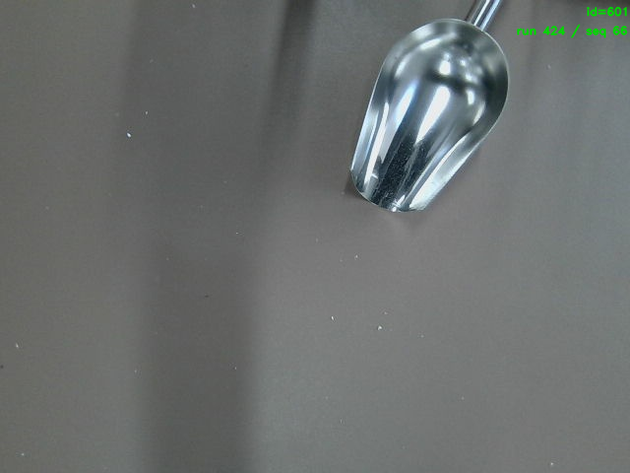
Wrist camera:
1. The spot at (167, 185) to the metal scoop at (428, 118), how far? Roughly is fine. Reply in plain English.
As the crow flies, the spot at (167, 185) to the metal scoop at (428, 118) is 0.22 metres.
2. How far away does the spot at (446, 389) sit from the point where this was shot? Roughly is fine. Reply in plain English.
The spot at (446, 389) lies at roughly 0.39 metres from the camera.
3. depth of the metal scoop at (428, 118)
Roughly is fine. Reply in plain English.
The distance between the lens and the metal scoop at (428, 118) is 0.35 metres.
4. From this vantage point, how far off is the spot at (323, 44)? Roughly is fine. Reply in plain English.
From the viewpoint of this photo, the spot at (323, 44) is 0.38 metres away.
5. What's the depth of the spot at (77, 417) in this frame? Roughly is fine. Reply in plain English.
Along the camera's viewing axis, the spot at (77, 417) is 0.38 metres out.
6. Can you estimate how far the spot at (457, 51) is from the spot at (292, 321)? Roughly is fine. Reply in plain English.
distance from the spot at (292, 321) to the spot at (457, 51) is roughly 0.25 metres
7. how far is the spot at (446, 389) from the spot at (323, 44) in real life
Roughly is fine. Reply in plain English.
In the real scene, the spot at (323, 44) and the spot at (446, 389) are separated by 0.31 metres, point to point.
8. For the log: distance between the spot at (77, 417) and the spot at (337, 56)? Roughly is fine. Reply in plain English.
The Euclidean distance from the spot at (77, 417) to the spot at (337, 56) measures 0.37 metres.
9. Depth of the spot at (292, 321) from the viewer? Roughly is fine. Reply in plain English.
As far as I can tell, the spot at (292, 321) is 0.38 metres from the camera.
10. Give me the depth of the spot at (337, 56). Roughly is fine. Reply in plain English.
From where the picture was taken, the spot at (337, 56) is about 0.38 metres away.
